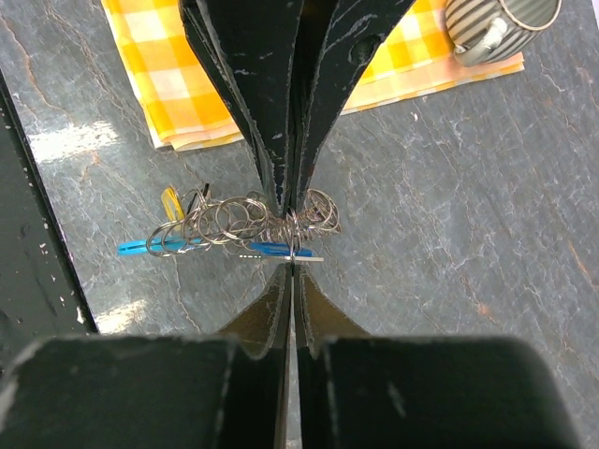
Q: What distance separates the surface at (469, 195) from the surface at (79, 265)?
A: ~39.2cm
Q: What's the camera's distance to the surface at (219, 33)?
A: ~7.0cm
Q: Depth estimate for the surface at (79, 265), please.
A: ~27.7cm
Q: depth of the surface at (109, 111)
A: ~28.8cm
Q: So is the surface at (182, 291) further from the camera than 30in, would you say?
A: no
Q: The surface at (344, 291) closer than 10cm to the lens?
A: no
